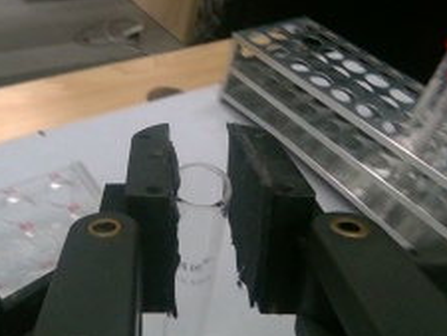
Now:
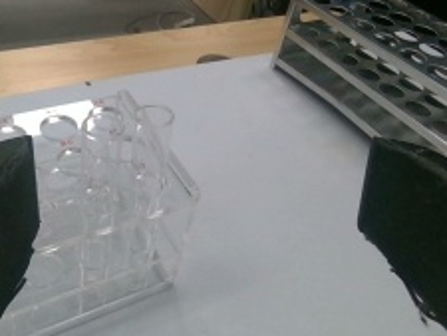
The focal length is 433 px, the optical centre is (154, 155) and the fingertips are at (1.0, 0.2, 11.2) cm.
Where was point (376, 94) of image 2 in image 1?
[313, 129]
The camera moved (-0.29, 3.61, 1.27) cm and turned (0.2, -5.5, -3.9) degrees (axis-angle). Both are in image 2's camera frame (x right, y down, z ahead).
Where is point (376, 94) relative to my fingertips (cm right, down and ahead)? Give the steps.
Same point in image 1: (313, 129)
Lens distortion: small
Without the rotation = (313, 129) rotated by (-0.2, 5.5, 3.9) degrees = (363, 142)
Parallax in y = 142 - 94 = 48 px
Pixels from centre = 142 - 155 = -13 px
Depth = (focal length * move down - pixels from centre * move ahead) / parallax = (433 * 3.61 - (-13) * 1.27) / 48 = (1563.13 - (-16.51)) / 48 = 1579.64 / 48 = 32.9 cm
Right of the camera = (x - centre x) * depth / focal length = (376 - 154) * 32.9 / 433 = 16.9 cm
Down from the camera = (y - centre y) * depth / focal length = (94 - 155) * 32.9 / 433 = -4.6 cm
From the fingertips = (right, down, depth) - fingertips = (16.9, -4.6, 32.9) - (1.0, 0.2, 11.2) = (15.9, -4.8, 21.7) cm
Between the fingers? no
